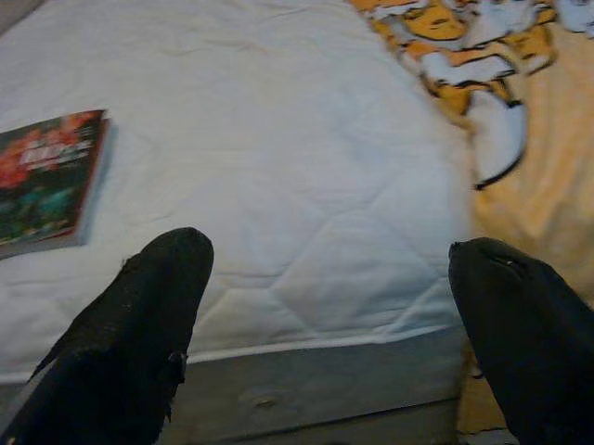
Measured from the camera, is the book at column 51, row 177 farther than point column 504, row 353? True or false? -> true
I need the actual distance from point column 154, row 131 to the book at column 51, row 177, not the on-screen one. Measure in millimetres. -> 130
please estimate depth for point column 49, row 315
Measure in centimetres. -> 33.7
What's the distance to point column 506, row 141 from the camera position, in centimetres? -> 36.4
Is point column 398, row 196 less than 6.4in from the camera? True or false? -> false
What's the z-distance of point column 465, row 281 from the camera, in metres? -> 0.091
